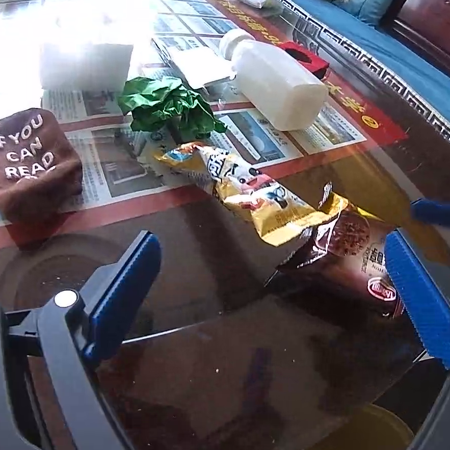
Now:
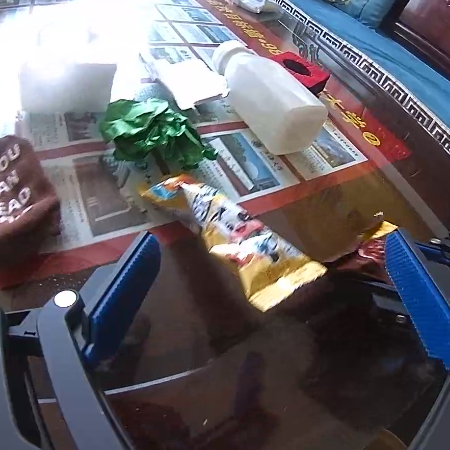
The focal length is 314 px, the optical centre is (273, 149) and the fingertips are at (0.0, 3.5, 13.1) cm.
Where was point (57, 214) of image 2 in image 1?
[79, 175]
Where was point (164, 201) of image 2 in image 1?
[180, 163]
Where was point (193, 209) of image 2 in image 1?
[208, 166]
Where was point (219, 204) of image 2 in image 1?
[232, 161]
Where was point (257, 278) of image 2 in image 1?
[267, 221]
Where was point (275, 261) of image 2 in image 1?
[284, 207]
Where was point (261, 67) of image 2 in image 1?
[266, 52]
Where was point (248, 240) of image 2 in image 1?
[259, 191]
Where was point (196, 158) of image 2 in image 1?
[209, 128]
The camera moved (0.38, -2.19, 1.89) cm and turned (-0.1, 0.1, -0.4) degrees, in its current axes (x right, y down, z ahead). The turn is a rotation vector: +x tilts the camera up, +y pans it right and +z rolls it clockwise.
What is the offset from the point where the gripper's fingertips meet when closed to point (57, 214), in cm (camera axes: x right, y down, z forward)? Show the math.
In image 1: (79, 175)
Lens distortion: too large to triangulate
Depth: about 14.2 cm
Right of the camera: about -12.0 cm
Down from the camera: about 3.6 cm
From the fingertips = (right, down, depth) - fingertips = (-12.0, 3.6, 14.2) - (0.0, 3.5, 13.1) = (-12.0, 0.1, 1.1) cm
Between the fingers? no
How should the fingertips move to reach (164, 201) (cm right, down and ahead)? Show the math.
In image 1: (180, 163)
Lens distortion: small
Corrected for the turn = (180, 163) rotated by (0.1, -0.1, 0.4) degrees = (179, 162)
Parallax in y = 162 - 201 = -39 px
Pixels from centre = 162 - 149 = 13 px
Depth = (focal length * move down - pixels from centre * move ahead) / parallax = (314 * (-2.19) - 13 * 1.89) / (-39) = (-687.66 - 24.57) / (-39) = -712.23 / (-39) = 18.3 cm
Right of the camera: about -6.7 cm
Down from the camera: about 3.2 cm
From the fingertips = (right, down, depth) - fingertips = (-6.7, 3.2, 18.3) - (0.0, 3.5, 13.1) = (-6.7, -0.3, 5.2) cm
Between the fingers? no
